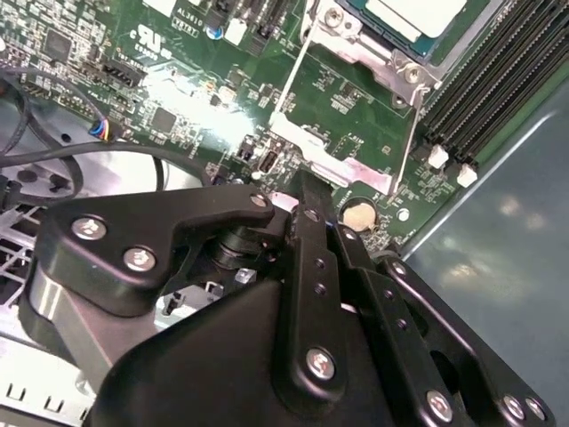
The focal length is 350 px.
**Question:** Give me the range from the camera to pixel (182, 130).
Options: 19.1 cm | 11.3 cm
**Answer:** 19.1 cm

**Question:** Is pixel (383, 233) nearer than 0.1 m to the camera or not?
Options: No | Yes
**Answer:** No

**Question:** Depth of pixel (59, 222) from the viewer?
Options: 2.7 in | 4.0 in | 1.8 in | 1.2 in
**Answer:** 2.7 in

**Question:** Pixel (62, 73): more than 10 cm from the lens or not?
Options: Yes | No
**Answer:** Yes

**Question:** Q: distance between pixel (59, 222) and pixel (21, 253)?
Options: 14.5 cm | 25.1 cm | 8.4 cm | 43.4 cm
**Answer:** 14.5 cm

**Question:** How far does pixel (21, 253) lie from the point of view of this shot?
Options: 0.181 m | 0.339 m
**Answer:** 0.181 m

